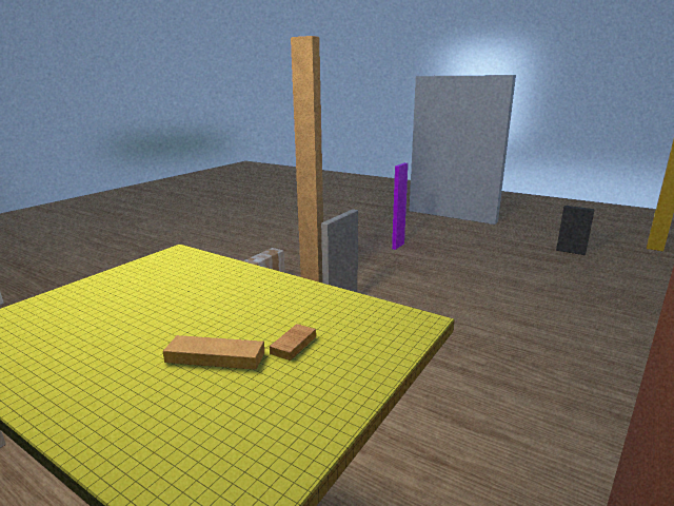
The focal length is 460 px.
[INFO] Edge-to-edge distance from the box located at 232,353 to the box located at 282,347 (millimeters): 9 mm
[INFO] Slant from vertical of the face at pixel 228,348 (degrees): 90°
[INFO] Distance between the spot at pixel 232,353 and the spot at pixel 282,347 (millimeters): 82 mm
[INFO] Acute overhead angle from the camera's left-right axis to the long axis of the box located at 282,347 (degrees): 62°
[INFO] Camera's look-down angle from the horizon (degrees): 21°
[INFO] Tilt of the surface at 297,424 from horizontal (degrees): 0°
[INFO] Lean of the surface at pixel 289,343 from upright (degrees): 89°
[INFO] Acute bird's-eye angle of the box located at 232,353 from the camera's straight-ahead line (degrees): 82°
